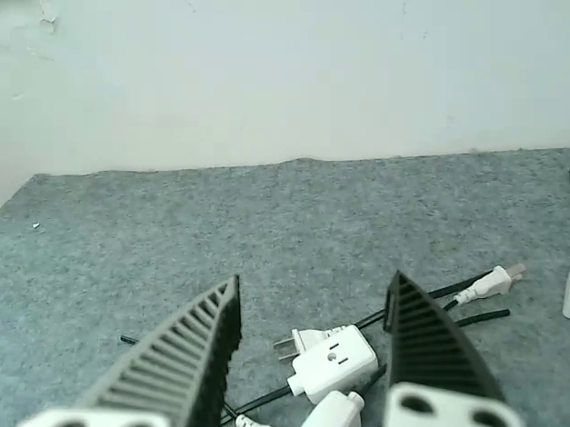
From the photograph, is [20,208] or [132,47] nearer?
[132,47]

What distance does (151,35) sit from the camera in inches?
16.45

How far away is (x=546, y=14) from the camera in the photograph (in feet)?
1.161

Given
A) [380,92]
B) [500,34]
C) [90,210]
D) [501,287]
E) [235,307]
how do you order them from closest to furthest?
[235,307]
[501,287]
[500,34]
[380,92]
[90,210]

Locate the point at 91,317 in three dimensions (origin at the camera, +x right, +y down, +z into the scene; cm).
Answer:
(-16.3, 8.8, 34.7)

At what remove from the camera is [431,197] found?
397 millimetres

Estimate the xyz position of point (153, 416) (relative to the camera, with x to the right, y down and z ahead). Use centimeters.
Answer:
(-2.3, 3.6, 7.2)

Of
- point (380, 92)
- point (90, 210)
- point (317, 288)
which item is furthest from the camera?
point (90, 210)

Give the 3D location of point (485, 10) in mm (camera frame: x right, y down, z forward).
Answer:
(175, -177, 360)

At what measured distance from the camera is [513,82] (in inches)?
15.54

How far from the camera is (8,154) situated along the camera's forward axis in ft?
1.786

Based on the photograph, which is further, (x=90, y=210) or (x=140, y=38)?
(x=90, y=210)

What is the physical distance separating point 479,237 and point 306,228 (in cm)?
15.0

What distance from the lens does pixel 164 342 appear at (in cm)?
9.3

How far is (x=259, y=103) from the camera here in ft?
1.468

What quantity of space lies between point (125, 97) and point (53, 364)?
0.952 feet

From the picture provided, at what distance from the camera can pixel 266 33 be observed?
399 millimetres

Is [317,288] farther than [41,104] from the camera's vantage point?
No

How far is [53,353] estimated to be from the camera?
0.323 m

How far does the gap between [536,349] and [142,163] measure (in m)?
0.456

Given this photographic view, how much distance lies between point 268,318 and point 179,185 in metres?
0.233

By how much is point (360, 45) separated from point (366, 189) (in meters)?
0.139

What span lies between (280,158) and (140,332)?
253mm
